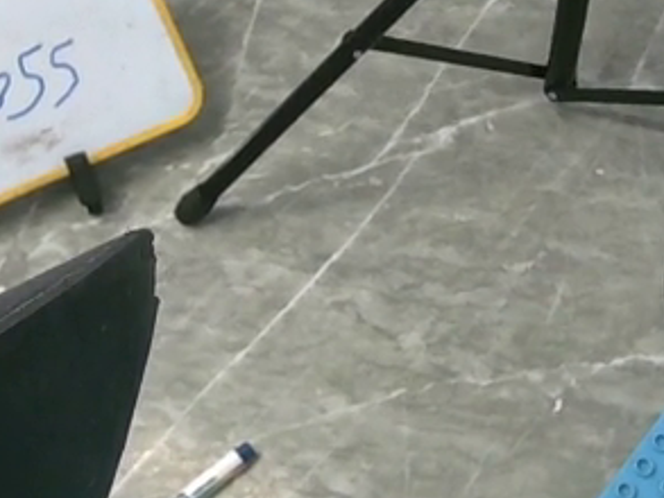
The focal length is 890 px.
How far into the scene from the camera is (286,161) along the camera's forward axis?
572 millimetres

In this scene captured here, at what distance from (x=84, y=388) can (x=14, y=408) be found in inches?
0.77

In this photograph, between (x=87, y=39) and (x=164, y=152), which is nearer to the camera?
(x=87, y=39)

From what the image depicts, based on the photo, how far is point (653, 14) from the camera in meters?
0.592

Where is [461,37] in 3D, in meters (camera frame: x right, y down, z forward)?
(0.089, -0.146, 0.600)

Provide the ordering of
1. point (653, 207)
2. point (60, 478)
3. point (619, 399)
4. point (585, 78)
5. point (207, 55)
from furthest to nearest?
point (207, 55) → point (585, 78) → point (653, 207) → point (619, 399) → point (60, 478)

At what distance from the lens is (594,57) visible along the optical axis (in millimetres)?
582

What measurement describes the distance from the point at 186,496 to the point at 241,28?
31.4 cm

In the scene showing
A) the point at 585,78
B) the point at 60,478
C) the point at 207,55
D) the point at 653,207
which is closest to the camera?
the point at 60,478

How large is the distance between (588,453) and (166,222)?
0.281 meters

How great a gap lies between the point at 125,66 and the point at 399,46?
178 millimetres

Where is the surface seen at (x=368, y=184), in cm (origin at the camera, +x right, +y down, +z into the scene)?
(2.3, -4.1, 55.8)

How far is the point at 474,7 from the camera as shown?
0.610m

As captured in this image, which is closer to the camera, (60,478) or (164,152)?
(60,478)

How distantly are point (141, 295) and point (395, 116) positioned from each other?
446 millimetres

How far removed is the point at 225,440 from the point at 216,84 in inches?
9.35

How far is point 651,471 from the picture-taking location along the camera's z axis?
0.444 metres

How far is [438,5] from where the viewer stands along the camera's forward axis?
0.615 metres

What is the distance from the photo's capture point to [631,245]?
52.0 centimetres

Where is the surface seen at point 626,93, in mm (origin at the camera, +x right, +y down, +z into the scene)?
(169, -88, 490)

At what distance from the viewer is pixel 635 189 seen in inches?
21.08

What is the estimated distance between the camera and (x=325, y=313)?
52.4 cm

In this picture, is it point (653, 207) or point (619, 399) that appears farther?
point (653, 207)
